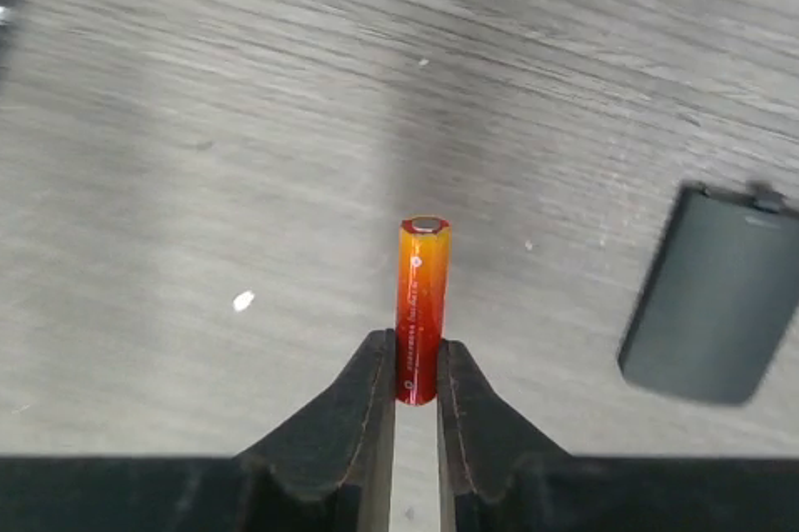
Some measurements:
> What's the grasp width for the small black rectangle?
About 3.8 cm.
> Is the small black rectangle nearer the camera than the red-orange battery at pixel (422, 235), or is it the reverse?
The red-orange battery.
